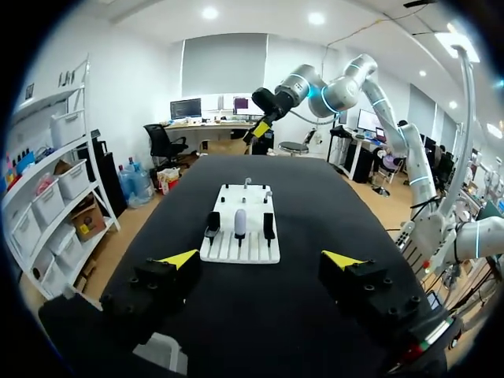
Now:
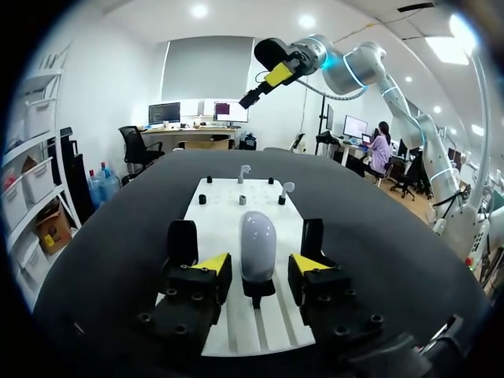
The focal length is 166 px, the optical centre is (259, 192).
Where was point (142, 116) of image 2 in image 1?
[164, 112]
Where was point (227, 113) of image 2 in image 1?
[246, 107]
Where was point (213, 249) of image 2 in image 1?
[226, 224]
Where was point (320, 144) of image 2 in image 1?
[335, 137]
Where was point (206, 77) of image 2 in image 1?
[224, 73]
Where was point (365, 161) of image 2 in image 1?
[379, 154]
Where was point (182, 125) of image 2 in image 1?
[203, 120]
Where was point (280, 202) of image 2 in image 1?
[264, 202]
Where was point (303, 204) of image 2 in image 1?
[280, 203]
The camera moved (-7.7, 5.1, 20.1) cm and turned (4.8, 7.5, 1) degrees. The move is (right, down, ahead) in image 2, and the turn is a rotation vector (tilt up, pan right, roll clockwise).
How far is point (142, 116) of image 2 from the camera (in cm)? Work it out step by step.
Match in image 1: (164, 112)
Lens distortion: too large to triangulate
Depth ≈ 209.8 cm
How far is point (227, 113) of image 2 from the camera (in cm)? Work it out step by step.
Match in image 1: (246, 107)
Lens distortion: too large to triangulate
Depth ≈ 229.6 cm
